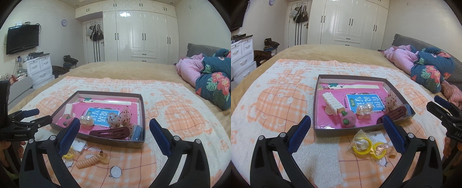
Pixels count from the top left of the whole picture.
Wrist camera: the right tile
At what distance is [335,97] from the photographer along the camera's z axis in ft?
0.931

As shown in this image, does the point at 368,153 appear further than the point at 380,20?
No

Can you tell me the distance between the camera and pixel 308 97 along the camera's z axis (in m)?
0.261

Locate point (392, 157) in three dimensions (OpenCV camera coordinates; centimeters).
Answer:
(10.4, 14.8, 13.8)

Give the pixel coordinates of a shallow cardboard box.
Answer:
[393,88]

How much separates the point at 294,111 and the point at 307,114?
3.7 centimetres

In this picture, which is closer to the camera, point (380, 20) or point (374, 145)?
point (374, 145)

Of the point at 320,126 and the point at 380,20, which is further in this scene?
the point at 380,20

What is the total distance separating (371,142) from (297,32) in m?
3.370

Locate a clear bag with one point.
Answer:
(367, 145)

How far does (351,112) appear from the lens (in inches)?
7.96

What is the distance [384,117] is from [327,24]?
267.7 centimetres

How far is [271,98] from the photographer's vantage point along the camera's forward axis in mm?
219

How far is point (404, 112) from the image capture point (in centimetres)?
22.9

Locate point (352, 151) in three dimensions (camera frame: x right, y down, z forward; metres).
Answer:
(0.012, 0.121, 0.151)

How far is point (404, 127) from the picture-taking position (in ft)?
0.696

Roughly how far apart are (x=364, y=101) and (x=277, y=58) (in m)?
0.770

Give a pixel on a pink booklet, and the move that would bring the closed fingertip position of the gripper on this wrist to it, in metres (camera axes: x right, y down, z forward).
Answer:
(361,101), offset (0.048, -0.005, 0.154)

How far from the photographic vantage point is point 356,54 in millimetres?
944

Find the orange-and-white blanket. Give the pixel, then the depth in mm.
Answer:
(278, 104), 209 mm

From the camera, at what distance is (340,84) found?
35.5 centimetres
